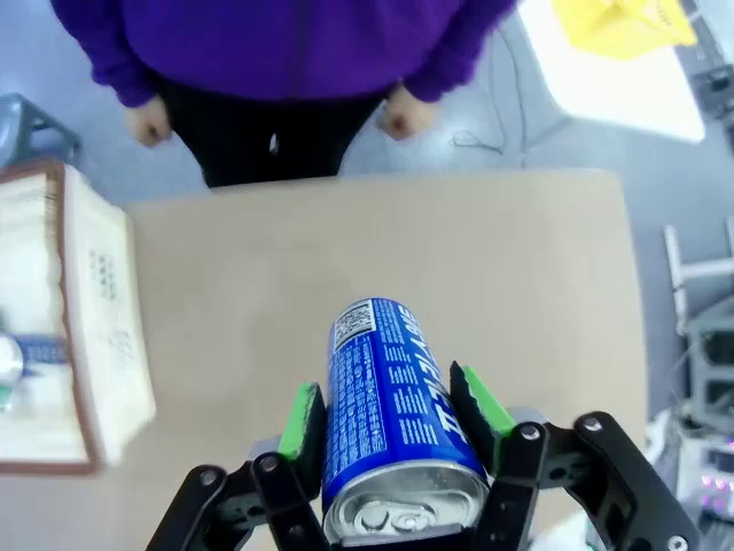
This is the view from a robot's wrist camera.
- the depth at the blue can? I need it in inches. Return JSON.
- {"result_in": 4.8}
